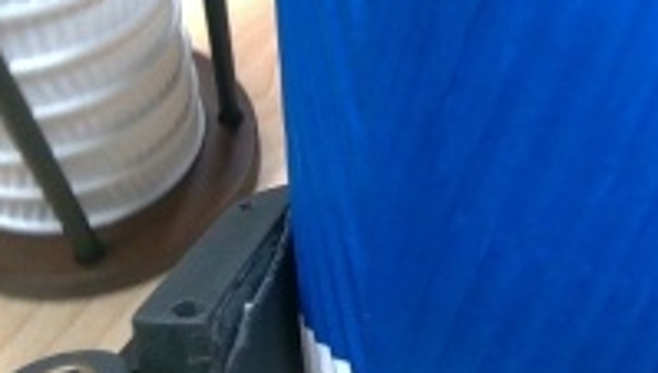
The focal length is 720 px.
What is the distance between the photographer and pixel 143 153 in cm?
21.9

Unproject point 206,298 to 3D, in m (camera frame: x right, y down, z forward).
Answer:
(-0.012, 0.011, 0.074)

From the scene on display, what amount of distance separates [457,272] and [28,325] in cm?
19.0

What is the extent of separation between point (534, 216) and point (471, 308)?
10 mm

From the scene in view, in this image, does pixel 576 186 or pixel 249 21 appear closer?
pixel 576 186

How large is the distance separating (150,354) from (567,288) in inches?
1.56

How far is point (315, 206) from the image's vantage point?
0.068 meters

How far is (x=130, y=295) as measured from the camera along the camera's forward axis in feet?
0.740

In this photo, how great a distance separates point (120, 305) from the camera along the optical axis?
224mm

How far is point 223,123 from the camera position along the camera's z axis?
0.832 feet

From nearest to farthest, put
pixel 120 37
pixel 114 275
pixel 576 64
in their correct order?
pixel 576 64 < pixel 120 37 < pixel 114 275

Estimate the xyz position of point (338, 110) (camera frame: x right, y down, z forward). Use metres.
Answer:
(0.001, -0.006, 0.060)

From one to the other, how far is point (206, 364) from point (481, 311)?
0.027 meters

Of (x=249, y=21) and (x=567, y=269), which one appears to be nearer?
(x=567, y=269)

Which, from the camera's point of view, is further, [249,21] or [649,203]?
[249,21]

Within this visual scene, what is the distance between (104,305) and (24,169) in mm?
45

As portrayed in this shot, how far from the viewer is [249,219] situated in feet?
0.304

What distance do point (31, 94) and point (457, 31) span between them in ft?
0.505

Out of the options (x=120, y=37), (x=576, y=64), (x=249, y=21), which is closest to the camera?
(x=576, y=64)

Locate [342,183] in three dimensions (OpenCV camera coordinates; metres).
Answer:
(0.001, 0.000, 0.063)

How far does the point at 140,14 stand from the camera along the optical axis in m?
0.191

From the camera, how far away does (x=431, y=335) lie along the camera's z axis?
6.3cm

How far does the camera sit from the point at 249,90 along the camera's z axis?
28.2 centimetres
